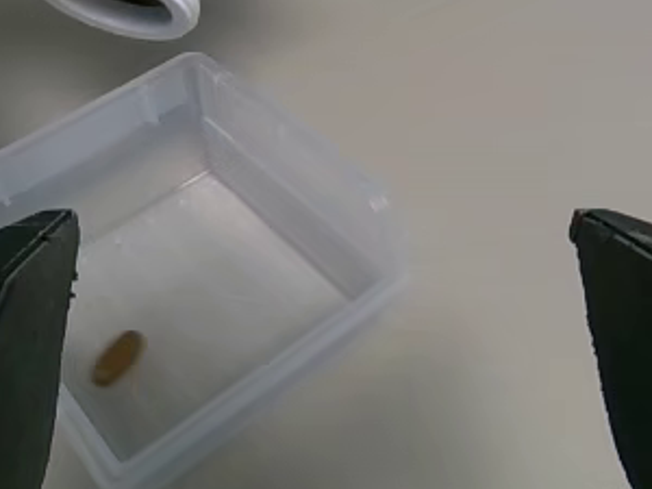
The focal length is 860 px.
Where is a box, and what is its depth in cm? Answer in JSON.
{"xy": [237, 244], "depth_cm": 28.4}
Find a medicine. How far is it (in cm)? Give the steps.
Position in the image: (122, 355)
Edges: (94, 383), (142, 335)
Apparent size = sqrt((142 - 94)**2 + (383 - 335)**2) = 68 px
Physical size ~ 2.0 cm
Distance = focal length * physical size / apparent size = 860 * 2.0 / 68 = 25.3 cm
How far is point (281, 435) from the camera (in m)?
0.229
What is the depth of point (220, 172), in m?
0.304
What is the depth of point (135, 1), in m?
0.236
